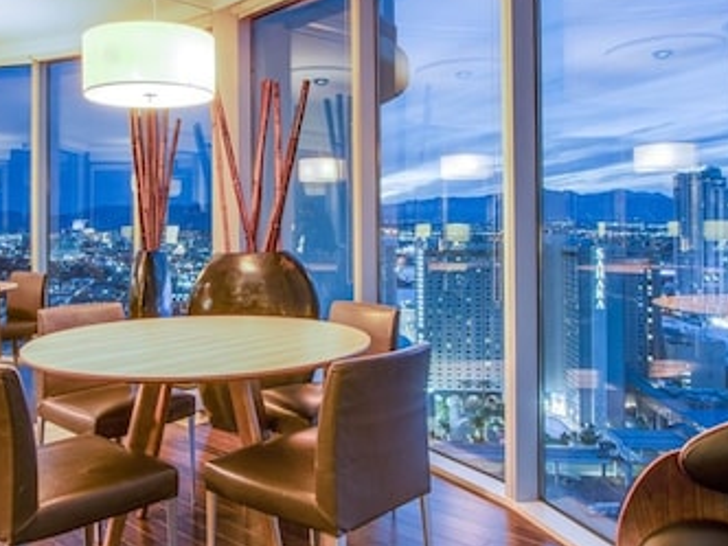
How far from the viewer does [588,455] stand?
8.73 ft

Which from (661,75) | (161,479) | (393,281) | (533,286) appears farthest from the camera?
(393,281)

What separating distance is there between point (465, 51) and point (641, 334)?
4.92 feet

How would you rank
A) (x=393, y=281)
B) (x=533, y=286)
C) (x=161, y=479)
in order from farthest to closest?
(x=393, y=281), (x=533, y=286), (x=161, y=479)

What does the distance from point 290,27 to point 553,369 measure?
2.66m

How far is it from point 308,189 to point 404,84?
96 centimetres

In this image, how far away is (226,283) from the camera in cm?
330

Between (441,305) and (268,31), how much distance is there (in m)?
2.25

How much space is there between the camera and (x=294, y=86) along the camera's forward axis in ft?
12.8

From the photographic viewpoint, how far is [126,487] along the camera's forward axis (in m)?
1.73

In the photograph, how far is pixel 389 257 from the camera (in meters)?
3.49

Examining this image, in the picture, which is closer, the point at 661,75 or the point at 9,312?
the point at 661,75

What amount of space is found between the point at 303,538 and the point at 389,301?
4.64 feet

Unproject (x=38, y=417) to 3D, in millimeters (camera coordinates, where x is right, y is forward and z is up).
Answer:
(-1464, 2620, -646)

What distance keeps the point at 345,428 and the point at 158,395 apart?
88cm

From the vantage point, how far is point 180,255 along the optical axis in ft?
13.6

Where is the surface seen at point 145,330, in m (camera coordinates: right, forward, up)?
(-0.89, 2.39, -0.23)

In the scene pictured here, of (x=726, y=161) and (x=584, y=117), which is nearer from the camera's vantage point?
(x=726, y=161)

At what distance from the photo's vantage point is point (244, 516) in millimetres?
2645

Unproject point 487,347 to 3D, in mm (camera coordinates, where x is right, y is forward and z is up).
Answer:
(558, 3021, -338)

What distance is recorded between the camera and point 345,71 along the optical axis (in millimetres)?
3568

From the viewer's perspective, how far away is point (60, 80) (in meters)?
3.85

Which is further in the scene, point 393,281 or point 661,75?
point 393,281
